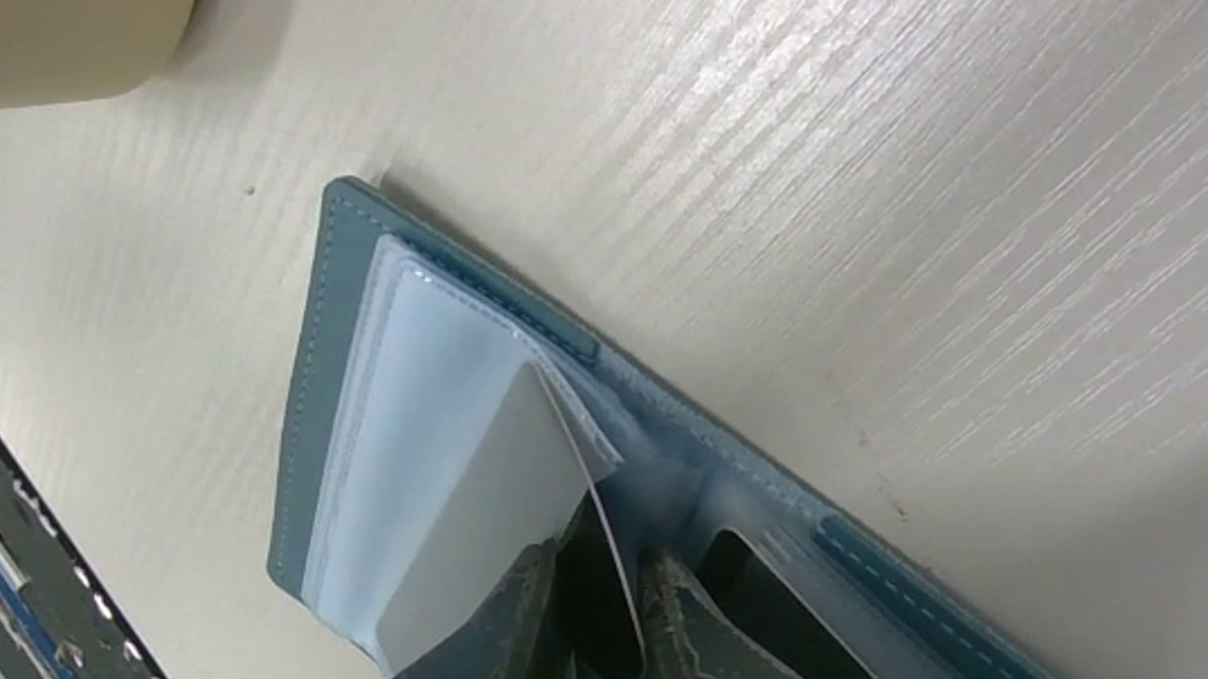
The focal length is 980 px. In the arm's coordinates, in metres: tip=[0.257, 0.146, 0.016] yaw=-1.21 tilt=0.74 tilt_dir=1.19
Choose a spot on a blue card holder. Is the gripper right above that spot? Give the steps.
Blue card holder: at (696, 495)
Spot straight below the gripper: (598, 562)
Gap right in the picture ≈ 0.013 m
Gap up in the picture ≈ 0.012 m
Picture right, in the arm's axes = (cos(yaw), sin(yaw)) = (cos(-1.21), sin(-1.21)) = (0.353, -0.936)
Picture up, in the arm's axes = (-sin(yaw), cos(yaw)) = (0.936, 0.353)
Move = gap right × picture right + gap up × picture up = 0.013 × (0.353, -0.936) + 0.012 × (0.936, 0.353) = (0.016, -0.008) m
Target = tip + move = (0.257, 0.146) + (0.016, -0.008) = (0.273, 0.138) m
Distance to move = √(0.016² + (-0.008)²) = 0.018 m
Lined up (within 0.02 m)? 0.018 < 0.02, so yes
